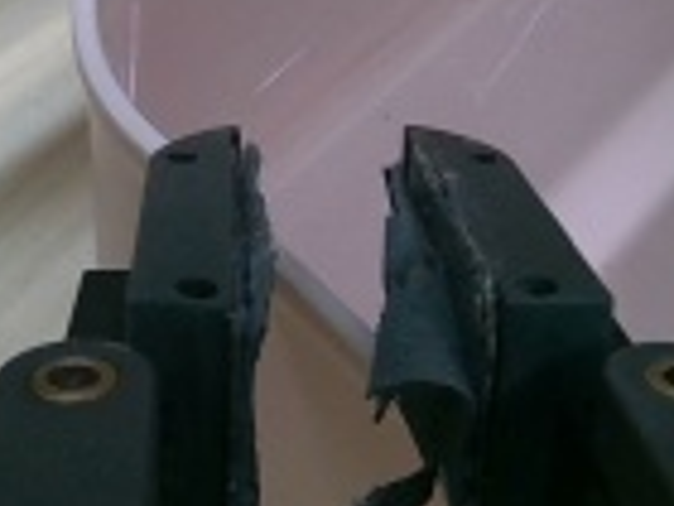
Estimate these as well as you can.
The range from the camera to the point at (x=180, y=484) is 8.0 cm.
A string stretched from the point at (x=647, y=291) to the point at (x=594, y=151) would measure 3.8 cm.
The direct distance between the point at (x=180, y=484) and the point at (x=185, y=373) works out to 0.9 cm.
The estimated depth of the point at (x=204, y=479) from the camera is 8.0 cm.
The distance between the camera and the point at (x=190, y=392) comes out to 7.8 cm.
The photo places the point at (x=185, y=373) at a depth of 7.8 cm.
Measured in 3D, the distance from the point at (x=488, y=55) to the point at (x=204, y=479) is 21.6 cm.
